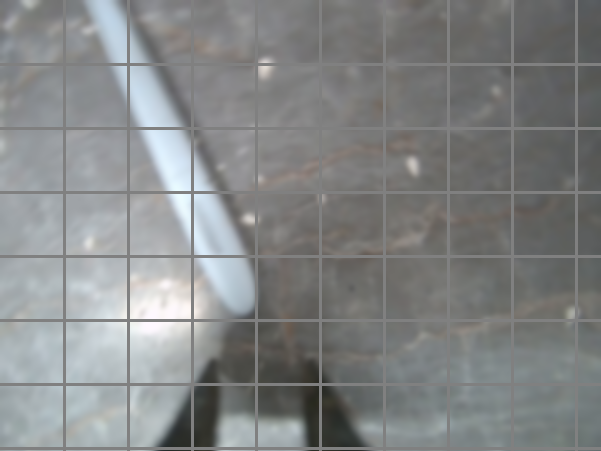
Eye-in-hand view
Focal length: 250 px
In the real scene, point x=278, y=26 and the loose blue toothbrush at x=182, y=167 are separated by 5 centimeters, point to point.
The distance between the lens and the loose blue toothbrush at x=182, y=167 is 8 centimeters.
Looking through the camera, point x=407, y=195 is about 10 centimeters away.
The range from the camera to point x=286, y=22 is 8 centimeters.
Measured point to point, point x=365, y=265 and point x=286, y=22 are 8 centimeters apart.
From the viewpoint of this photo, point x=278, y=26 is 8 centimeters away.
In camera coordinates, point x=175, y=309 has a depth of 9 centimeters.
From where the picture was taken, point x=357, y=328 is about 10 centimeters away.
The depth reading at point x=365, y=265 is 10 centimeters.
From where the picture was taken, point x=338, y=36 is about 8 centimeters away.
